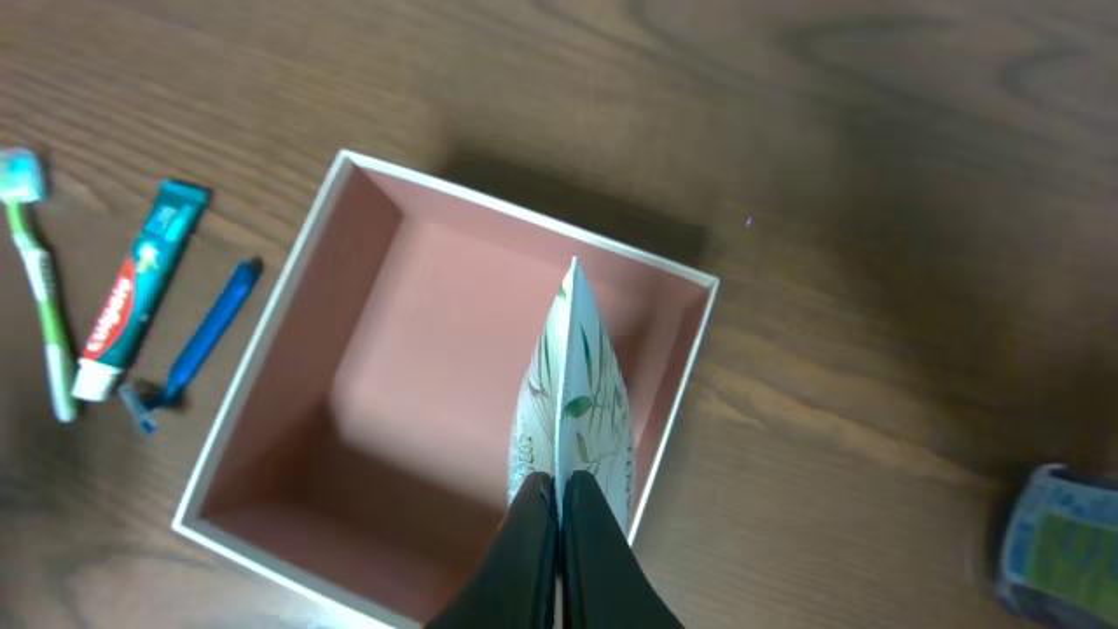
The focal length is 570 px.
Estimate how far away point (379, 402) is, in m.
0.34
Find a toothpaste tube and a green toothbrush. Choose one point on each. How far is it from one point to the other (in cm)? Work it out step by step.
Toothpaste tube: at (180, 201), depth ~ 36.4 cm
Green toothbrush: at (60, 359), depth ~ 35.2 cm
Difference across the image ~ 12.1 cm
Depth difference = 36.4 - 35.2 = 1.2 cm
Straight-line distance = sqrt(difference across the image**2 + depth difference**2) = sqrt(12.1**2 + 1.2**2) = 12.2 cm
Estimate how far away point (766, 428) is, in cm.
32.6
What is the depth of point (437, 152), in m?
0.37
